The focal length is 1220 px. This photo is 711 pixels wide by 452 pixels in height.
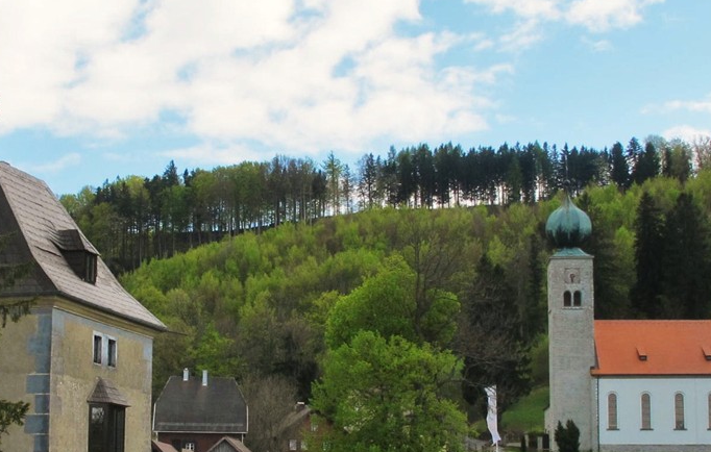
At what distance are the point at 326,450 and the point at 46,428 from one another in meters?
20.3

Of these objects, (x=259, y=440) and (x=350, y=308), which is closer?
(x=350, y=308)

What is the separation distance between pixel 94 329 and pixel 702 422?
60908mm

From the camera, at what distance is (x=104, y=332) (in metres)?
28.2

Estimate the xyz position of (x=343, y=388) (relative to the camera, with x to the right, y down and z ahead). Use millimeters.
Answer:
(-450, 5942, 44148)

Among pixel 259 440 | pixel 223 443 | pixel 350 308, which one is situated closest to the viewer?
pixel 350 308

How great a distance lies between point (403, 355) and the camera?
1715 inches

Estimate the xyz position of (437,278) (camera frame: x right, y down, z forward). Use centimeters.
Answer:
(351, 230, 5301)

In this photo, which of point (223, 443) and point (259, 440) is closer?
point (223, 443)

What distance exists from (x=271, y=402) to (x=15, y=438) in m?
52.6

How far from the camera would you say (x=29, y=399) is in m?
25.2

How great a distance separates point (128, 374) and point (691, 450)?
58.1 meters

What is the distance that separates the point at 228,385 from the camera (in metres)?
72.4

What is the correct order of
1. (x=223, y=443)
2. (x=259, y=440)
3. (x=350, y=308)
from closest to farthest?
(x=350, y=308)
(x=223, y=443)
(x=259, y=440)

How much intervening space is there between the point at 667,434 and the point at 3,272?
2577 inches

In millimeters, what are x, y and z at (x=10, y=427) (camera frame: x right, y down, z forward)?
(-7268, 4257, 25100)

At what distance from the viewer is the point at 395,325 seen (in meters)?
49.7

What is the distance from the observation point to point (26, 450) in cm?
2508

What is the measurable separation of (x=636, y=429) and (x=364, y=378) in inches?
1644

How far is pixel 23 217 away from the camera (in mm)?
27249

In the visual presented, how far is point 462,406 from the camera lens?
233ft

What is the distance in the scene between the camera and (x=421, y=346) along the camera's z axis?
4786 cm
